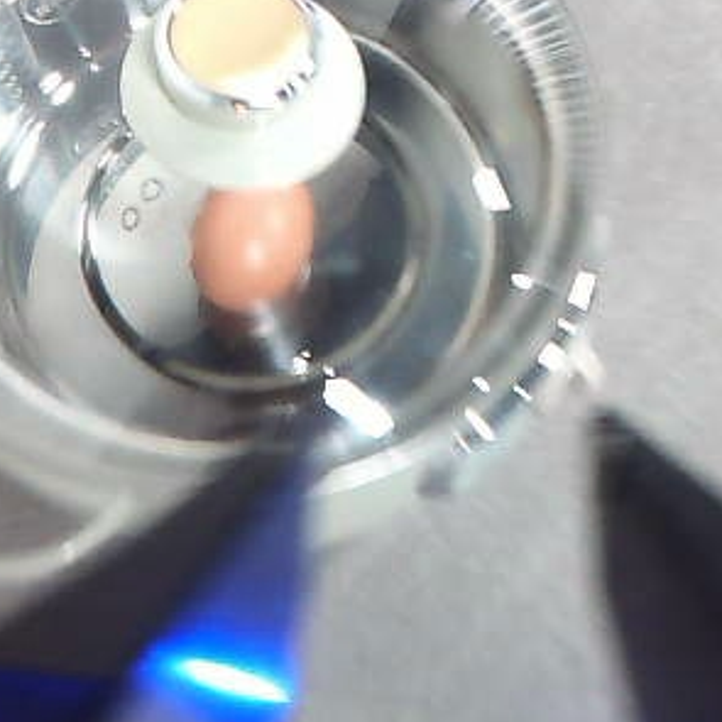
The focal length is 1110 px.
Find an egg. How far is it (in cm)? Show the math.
Position in the image: (253, 233)
Opposite edges: (192, 248), (312, 248)
Apparent size = 312 - 192 = 120 px
True size: about 4.1 cm
Distance from the camera = focal length * true size / apparent size = 1110 * 4.1 / 120 = 37.9 cm
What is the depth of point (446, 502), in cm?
46.3
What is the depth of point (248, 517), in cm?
10.2
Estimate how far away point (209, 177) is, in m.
0.322
